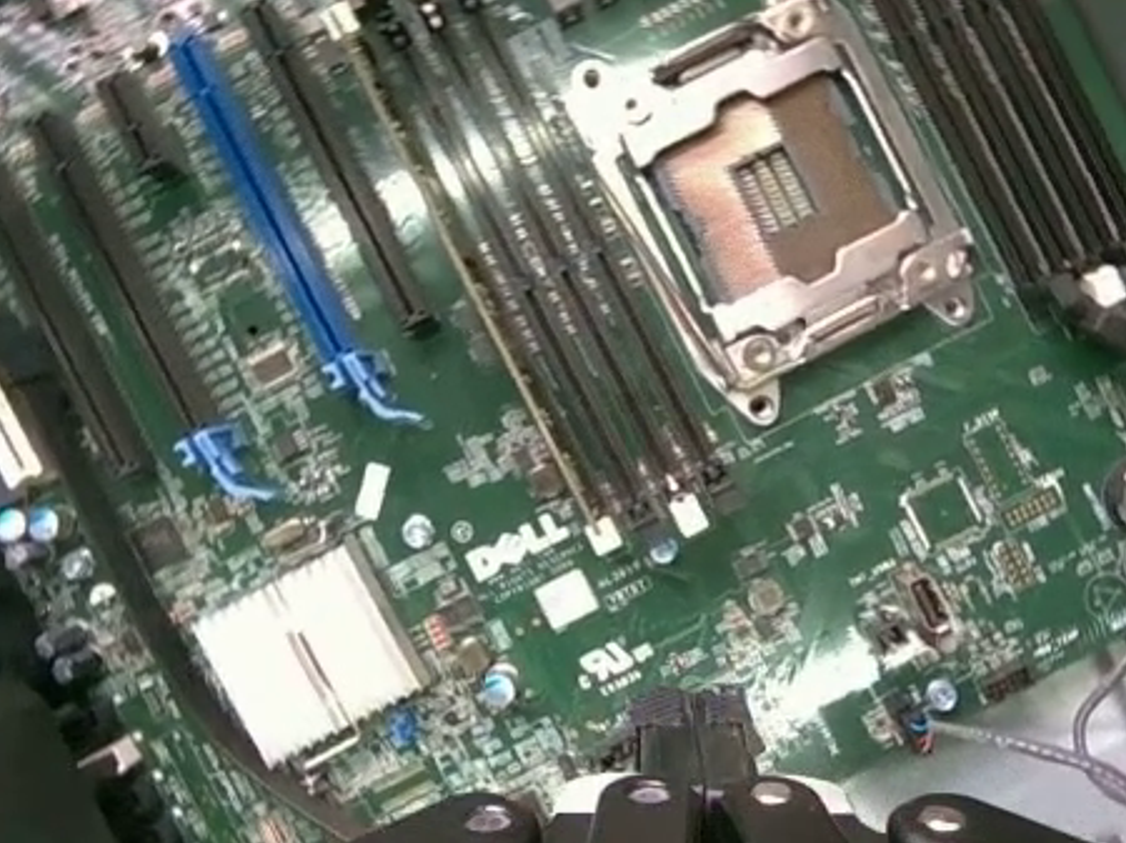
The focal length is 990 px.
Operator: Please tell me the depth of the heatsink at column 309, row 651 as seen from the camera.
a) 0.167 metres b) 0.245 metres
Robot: b
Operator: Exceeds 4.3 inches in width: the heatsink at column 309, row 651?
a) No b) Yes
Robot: a
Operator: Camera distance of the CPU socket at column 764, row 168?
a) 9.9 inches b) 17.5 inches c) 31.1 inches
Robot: a
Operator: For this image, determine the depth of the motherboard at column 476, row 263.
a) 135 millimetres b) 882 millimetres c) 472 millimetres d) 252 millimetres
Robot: d
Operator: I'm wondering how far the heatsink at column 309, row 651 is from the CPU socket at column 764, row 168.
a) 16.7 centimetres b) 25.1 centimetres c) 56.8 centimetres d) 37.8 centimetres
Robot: a
